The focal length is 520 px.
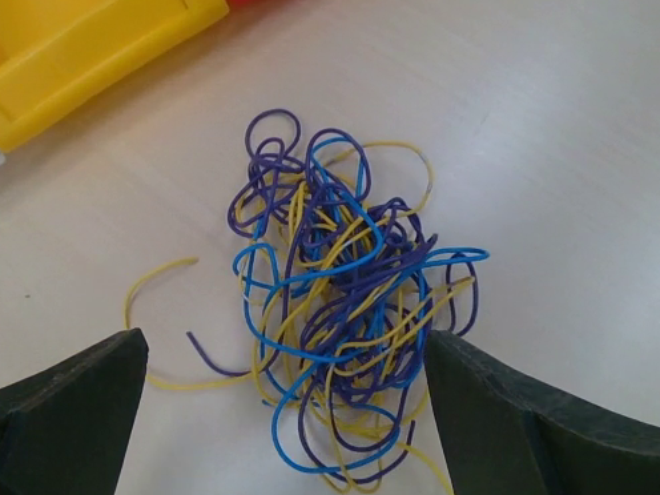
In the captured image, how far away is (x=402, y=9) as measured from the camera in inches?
9.57

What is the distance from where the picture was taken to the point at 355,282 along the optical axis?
0.21 m

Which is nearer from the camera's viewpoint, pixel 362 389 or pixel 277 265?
pixel 362 389

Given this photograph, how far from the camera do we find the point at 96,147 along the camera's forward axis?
25.2cm

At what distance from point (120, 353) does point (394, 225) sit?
127mm

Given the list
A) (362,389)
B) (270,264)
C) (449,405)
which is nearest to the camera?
(449,405)

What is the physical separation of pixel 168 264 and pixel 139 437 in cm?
8.1

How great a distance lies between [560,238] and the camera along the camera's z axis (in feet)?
0.72

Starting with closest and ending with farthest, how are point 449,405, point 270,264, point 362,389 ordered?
point 449,405
point 362,389
point 270,264

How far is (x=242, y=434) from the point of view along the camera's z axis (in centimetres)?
22.4

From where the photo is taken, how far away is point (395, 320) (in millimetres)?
215

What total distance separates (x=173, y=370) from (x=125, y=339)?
10.6 centimetres

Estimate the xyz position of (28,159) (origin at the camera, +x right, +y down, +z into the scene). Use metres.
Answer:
(-0.151, -0.045, 0.255)

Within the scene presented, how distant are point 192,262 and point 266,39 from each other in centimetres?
11.0

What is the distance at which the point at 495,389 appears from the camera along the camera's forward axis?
9.8 cm

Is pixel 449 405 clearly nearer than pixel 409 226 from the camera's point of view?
Yes

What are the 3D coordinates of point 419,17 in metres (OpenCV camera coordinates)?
(0.040, -0.102, 0.242)

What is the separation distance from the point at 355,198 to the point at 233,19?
0.11 metres

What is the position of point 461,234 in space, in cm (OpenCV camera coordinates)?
(5.6, -0.5, 22.6)

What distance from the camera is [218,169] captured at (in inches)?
9.55

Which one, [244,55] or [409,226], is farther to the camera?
[244,55]

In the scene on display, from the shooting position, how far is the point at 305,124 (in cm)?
24.1

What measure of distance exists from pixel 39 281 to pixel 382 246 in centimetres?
16.8
